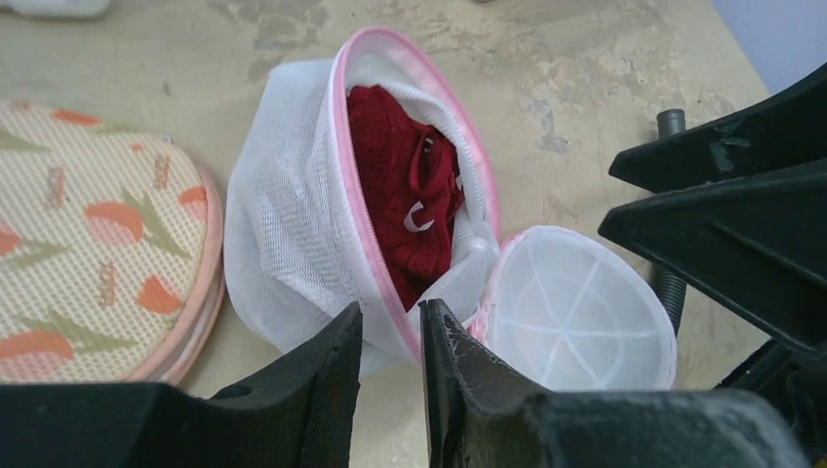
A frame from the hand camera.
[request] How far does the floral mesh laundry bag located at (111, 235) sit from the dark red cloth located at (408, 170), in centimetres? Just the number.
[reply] 15.5
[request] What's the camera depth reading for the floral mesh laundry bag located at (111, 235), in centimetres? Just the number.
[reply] 21.1
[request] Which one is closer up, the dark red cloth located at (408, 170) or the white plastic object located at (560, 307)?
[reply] dark red cloth
